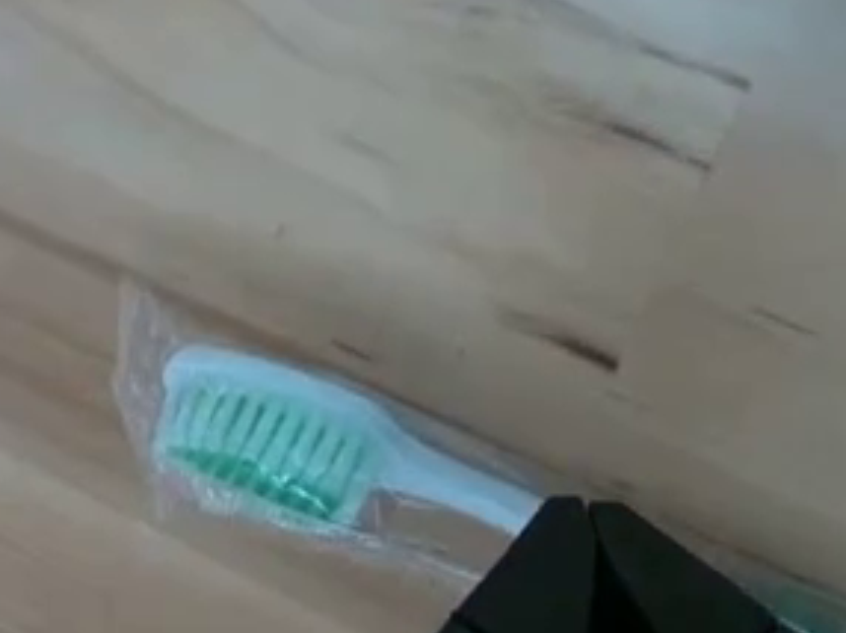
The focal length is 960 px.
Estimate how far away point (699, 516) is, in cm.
12.2
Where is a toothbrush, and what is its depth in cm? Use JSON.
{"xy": [270, 430], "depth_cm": 12.6}
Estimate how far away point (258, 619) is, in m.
0.136
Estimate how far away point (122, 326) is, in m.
0.133
